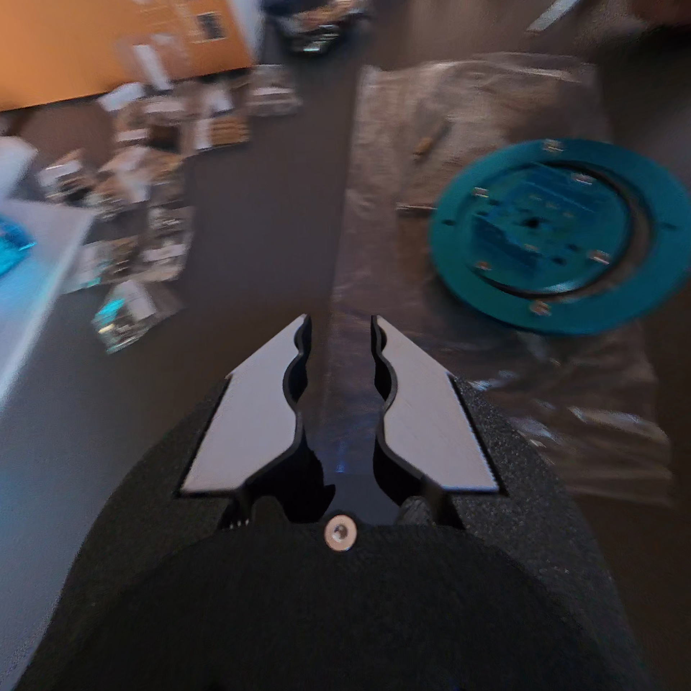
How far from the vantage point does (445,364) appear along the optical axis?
0.170 meters

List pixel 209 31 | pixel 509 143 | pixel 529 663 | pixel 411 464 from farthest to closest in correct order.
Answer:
1. pixel 209 31
2. pixel 509 143
3. pixel 411 464
4. pixel 529 663

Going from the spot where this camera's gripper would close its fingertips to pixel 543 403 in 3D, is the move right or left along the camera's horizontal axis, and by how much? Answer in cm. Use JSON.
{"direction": "right", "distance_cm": 10.8}

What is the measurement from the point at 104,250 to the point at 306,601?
276 millimetres

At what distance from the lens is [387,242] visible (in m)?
0.197

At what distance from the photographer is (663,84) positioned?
20.4 cm

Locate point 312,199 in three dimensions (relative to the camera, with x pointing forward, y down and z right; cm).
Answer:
(21.4, -10.7, -2.4)

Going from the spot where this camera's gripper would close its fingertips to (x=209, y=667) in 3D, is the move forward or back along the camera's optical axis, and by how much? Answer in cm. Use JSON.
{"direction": "back", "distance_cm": 11.5}

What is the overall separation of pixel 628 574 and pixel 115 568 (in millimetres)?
201

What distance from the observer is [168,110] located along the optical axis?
0.827 feet

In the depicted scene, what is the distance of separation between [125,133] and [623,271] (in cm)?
37.7

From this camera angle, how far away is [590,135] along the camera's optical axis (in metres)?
0.200

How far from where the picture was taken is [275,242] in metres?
0.208

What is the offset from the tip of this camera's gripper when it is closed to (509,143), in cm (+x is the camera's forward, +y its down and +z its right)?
(5.3, -12.9, 11.7)

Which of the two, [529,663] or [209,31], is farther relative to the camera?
[209,31]

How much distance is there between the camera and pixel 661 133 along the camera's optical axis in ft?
0.636

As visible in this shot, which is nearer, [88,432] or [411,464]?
[411,464]

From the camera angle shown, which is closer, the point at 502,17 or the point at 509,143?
the point at 509,143

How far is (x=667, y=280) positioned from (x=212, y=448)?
0.198 m

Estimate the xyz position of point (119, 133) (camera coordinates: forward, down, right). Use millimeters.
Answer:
(255, -186, -198)

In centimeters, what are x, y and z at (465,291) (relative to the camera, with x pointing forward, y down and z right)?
(15.6, -2.9, 6.4)

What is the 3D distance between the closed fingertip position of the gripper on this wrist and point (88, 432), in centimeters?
18.2

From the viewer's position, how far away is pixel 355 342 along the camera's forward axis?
0.592ft

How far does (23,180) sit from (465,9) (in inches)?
16.31

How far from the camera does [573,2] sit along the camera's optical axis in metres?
0.236

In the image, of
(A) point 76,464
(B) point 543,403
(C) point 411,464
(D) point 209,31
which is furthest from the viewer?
(D) point 209,31

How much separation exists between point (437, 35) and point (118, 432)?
1.284 feet
